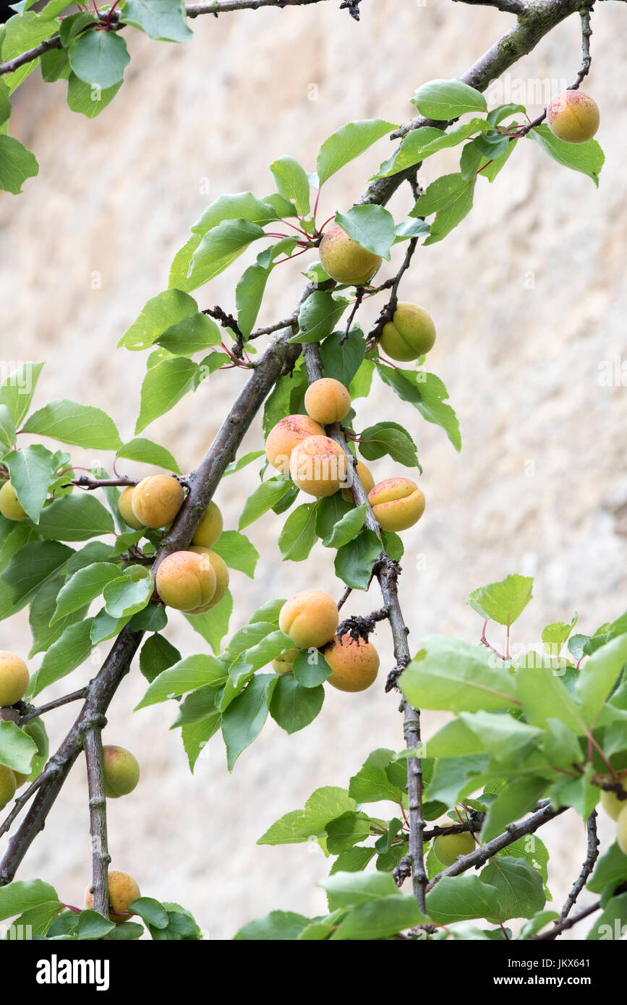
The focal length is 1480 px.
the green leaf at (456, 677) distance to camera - 80.5 centimetres.
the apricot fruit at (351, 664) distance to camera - 103.3 centimetres.
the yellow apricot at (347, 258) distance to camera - 109.2 centimetres.
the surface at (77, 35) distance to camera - 107.2 centimetres.
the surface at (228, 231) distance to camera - 112.6 centimetres.
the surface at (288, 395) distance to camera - 123.2 centimetres.
